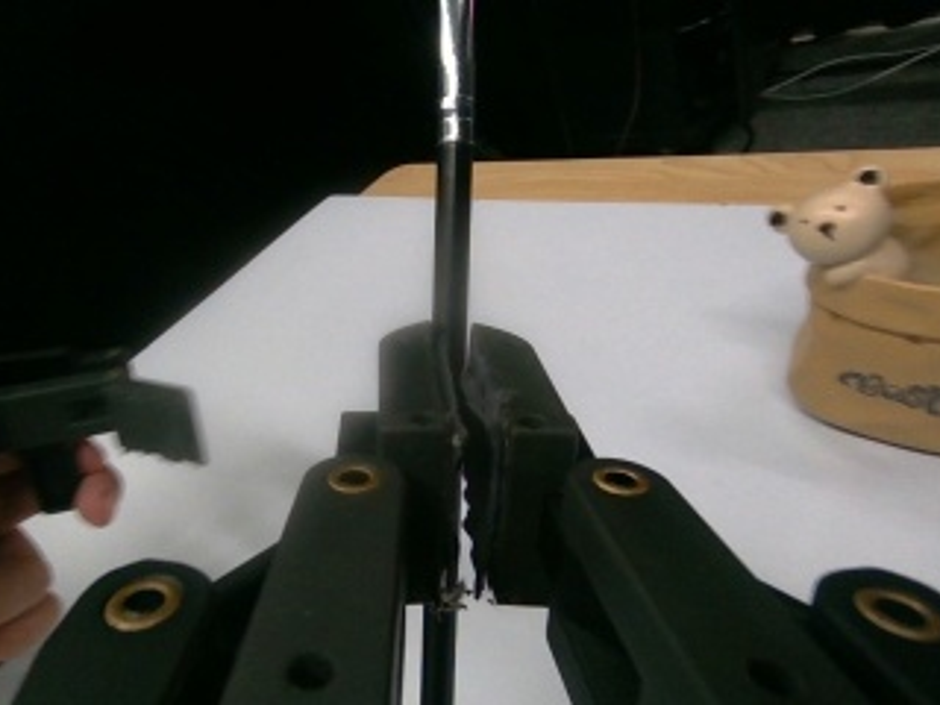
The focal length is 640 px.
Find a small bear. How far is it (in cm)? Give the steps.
Pixel: (835, 227)
Opposite edges: (824, 192), (862, 275)
Apparent size = √((862 − 824)² + (275 − 192)²) = 91 px
Real size ≈ 3.0 cm
Depth = focal length × real size / apparent size = 640 × 3.0 / 91 = 21.1 cm
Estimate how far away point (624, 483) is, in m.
0.073
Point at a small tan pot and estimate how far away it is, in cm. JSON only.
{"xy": [900, 362], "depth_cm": 21.2}
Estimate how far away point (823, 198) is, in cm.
20.6
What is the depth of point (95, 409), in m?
0.208
